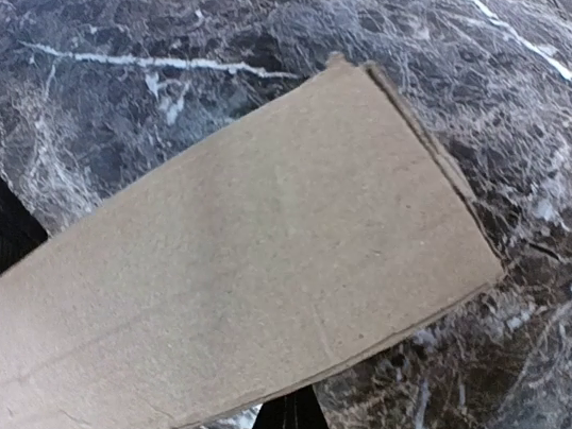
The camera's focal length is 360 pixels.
Is the spot at (533, 119) nearer to the camera than the spot at (85, 184), or the other way round?
The spot at (533, 119).
What's the z-distance of the spot at (558, 57) from the camera? No need to be exact.
15 cm.
I'd like to know the distance between the spot at (251, 193) and the spot at (558, 57). No need to be exact.
20 cm.
Which one is closer up, the spot at (559, 356) or the spot at (251, 193)?
The spot at (251, 193).
Tell which is farther away: the spot at (434, 47) or the spot at (256, 266).
The spot at (434, 47).
